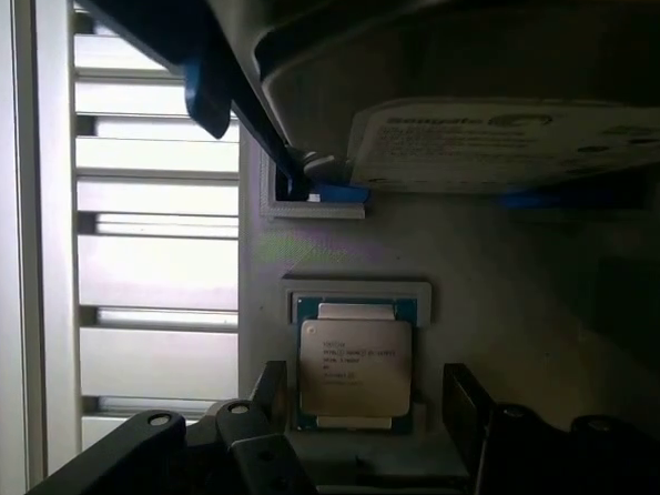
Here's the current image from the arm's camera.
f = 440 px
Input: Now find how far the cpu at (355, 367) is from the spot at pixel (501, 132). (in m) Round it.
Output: Around 0.12 metres, point to point.
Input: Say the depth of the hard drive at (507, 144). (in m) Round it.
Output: It's about 0.08 metres away.
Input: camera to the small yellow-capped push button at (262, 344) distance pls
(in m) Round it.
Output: I don't see the small yellow-capped push button anywhere in the frame.
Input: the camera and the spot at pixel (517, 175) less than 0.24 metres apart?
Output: yes
